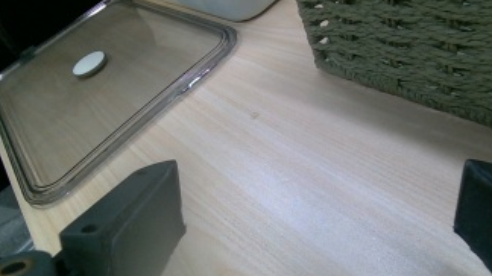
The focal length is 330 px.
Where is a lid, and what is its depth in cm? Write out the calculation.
Location: (76, 97)
Edges: (9, 154), (177, 11)
Size in the image = √((177 − 9)² + (154 − 11)²) = 221 px
Actual size ≈ 20.6 cm
Distance from the camera = focal length × actual size / size in the image = 330 × 20.6 / 221 = 30.8 cm
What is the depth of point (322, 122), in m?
0.191
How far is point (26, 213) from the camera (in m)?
0.227
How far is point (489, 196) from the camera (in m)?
0.081
